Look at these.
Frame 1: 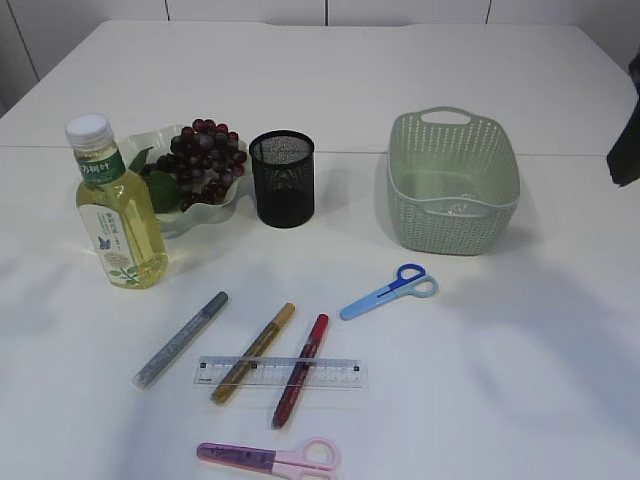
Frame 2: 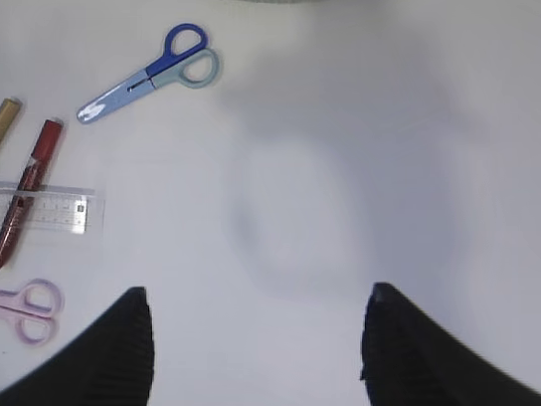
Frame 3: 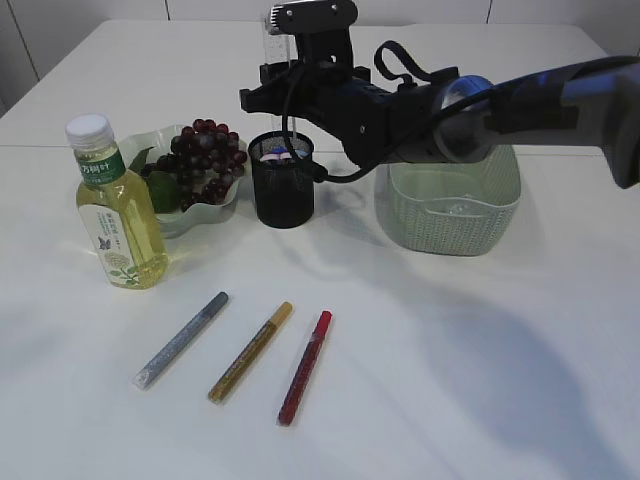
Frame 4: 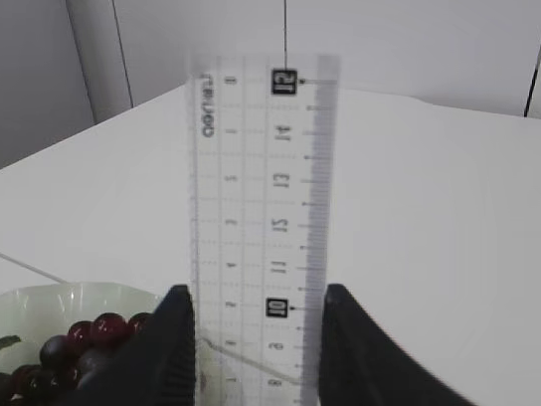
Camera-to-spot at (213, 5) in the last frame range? Roughly 88.5 cm.
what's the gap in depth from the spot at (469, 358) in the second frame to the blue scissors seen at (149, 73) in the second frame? Depth difference is 29.9 cm.
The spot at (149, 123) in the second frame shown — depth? Looks like 39.2 cm.
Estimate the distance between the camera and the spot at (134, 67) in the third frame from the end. It's roughly 39.3 cm from the lens.
